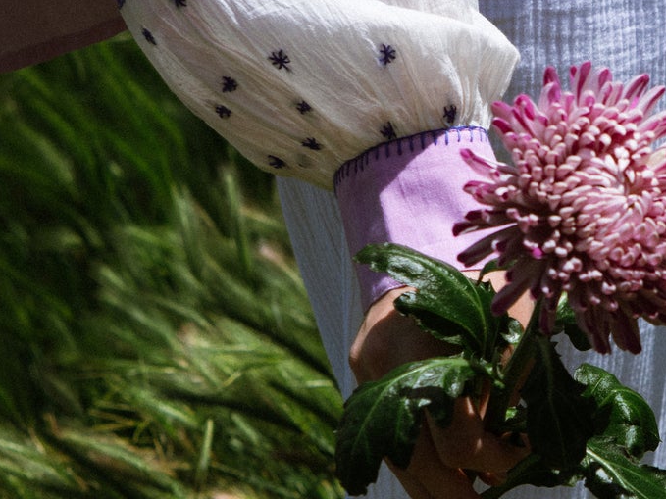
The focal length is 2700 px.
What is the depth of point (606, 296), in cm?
115.7
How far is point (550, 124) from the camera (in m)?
1.163
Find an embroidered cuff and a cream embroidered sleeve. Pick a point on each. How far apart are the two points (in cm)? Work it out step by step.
Embroidered cuff: at (409, 196), depth ≈ 127.2 cm
Cream embroidered sleeve: at (326, 41), depth ≈ 123.9 cm
Gap in the image plane ≈ 7.7 cm
Depth gap = 127.2 − 123.9 = 3.3 cm
Distance = √(gap in the image plane² + depth gap²) = √(7.7² + 3.3²) = 8.4 cm
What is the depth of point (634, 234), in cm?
115.8
